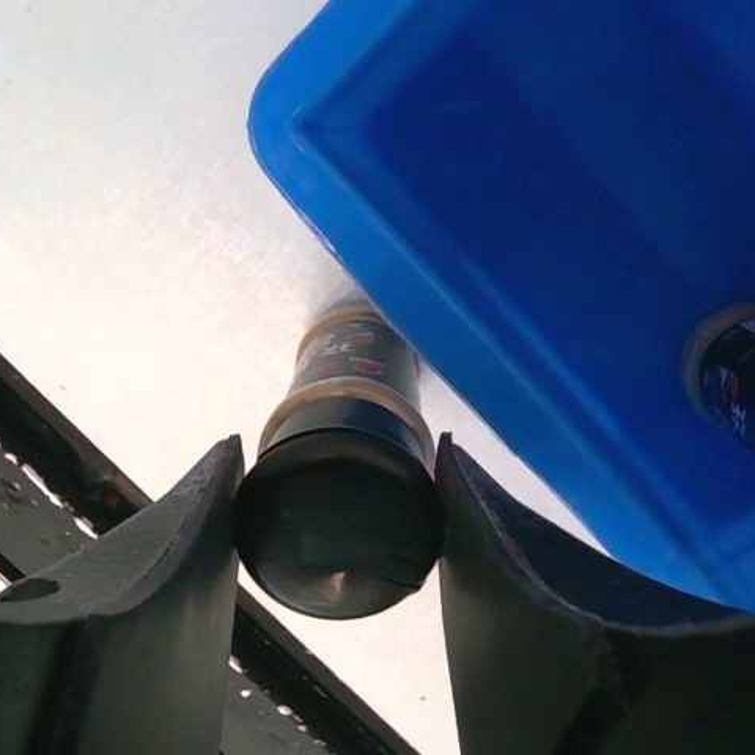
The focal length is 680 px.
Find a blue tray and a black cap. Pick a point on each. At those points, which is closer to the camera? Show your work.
Blue tray: at (581, 169), depth: about 19.6 cm
Black cap: at (340, 515), depth: about 11.9 cm
Compare the depths: 11.9 < 19.6
Answer: black cap
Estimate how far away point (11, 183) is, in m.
0.223
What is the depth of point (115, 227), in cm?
22.4
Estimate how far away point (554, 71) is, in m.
0.188
